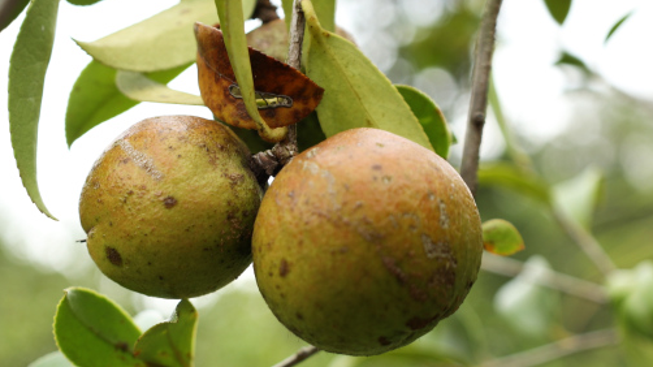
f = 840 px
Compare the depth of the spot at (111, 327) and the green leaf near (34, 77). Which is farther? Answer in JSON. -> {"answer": "spot at (111, 327)"}
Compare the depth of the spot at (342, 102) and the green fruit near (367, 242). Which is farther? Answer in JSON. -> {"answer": "spot at (342, 102)"}
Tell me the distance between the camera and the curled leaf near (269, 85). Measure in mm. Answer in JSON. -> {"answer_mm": 143}
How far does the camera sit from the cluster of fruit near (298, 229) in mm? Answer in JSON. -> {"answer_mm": 132}
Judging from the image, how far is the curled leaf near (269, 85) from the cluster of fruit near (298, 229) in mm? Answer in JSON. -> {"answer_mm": 26}
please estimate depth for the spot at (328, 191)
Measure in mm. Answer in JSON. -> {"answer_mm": 133}
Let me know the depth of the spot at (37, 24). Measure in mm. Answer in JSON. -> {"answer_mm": 146}
